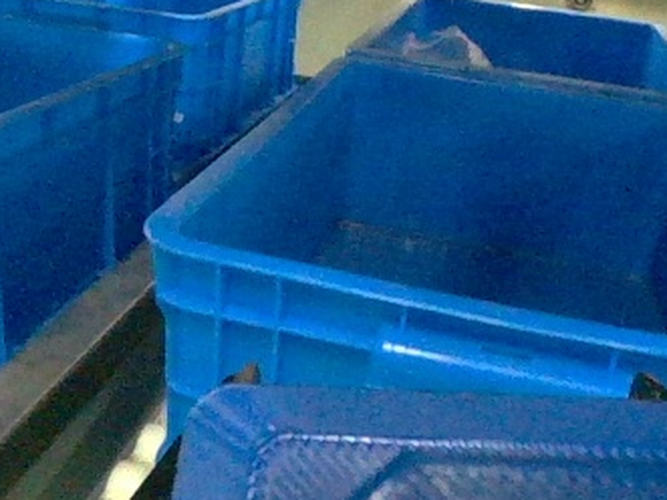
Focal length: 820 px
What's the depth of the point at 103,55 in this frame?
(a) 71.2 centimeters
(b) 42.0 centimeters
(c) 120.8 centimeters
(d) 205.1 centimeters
a
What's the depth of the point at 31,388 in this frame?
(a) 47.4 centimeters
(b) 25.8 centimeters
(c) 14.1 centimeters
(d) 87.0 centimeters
a
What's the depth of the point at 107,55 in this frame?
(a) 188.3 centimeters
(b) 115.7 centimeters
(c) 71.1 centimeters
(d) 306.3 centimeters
c
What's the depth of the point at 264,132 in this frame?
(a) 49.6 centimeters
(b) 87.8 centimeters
a
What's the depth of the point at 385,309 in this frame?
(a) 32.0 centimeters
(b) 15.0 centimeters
a
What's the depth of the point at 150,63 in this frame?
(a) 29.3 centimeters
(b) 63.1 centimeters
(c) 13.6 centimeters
b
